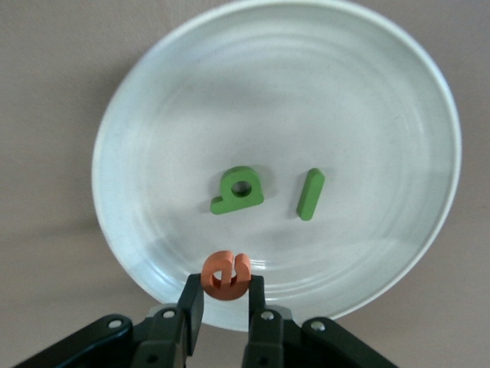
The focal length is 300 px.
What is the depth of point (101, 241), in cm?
19.7
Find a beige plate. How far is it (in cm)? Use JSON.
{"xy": [344, 115], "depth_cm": 16.6}
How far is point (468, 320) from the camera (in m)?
0.25
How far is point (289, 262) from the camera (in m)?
0.21
